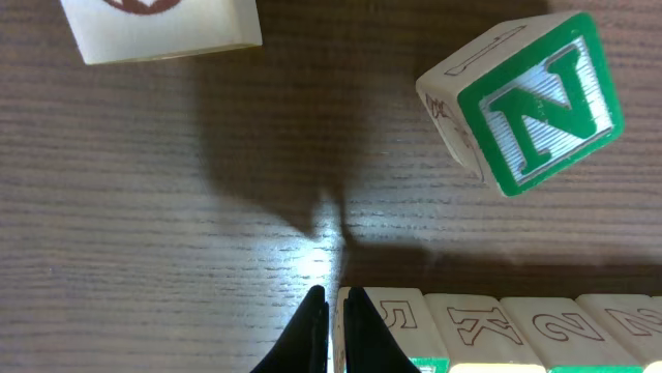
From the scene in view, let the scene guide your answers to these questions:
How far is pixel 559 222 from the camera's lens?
4.52 inches

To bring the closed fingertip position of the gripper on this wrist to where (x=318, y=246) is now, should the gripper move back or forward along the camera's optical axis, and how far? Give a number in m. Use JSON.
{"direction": "forward", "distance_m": 0.017}

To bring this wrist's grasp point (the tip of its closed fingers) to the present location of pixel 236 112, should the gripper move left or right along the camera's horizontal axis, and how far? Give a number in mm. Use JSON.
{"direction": "left", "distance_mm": 27}

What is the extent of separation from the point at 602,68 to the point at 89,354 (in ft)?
0.586

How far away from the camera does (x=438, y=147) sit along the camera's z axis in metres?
0.102

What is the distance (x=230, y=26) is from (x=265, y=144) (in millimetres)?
42

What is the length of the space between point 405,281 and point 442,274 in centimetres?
1.3

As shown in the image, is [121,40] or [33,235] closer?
[121,40]

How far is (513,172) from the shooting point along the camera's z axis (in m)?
0.074

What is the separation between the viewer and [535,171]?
7.4cm

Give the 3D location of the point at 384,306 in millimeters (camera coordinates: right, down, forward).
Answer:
(17, 40, 111)

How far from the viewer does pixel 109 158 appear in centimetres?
9.8

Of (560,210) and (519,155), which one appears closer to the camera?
(519,155)

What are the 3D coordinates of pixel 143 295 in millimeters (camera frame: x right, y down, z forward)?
(-66, 38, 116)

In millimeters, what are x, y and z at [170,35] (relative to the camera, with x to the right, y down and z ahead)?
(-30, -27, 60)

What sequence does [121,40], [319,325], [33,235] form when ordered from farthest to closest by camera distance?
[33,235], [319,325], [121,40]

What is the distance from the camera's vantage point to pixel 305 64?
0.300ft

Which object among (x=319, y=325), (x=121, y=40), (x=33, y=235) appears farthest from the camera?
(x=33, y=235)

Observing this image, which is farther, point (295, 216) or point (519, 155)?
point (295, 216)

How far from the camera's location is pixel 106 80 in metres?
0.090

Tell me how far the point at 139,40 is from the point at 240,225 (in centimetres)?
6.2

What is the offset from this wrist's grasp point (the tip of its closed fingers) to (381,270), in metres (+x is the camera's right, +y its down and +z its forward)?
(0.017, -0.004, 0.023)

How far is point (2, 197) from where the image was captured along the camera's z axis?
0.100m

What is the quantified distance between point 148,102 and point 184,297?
67mm

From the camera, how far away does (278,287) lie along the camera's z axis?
118mm

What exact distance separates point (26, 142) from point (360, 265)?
107 millimetres

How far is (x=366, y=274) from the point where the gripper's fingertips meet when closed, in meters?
0.026
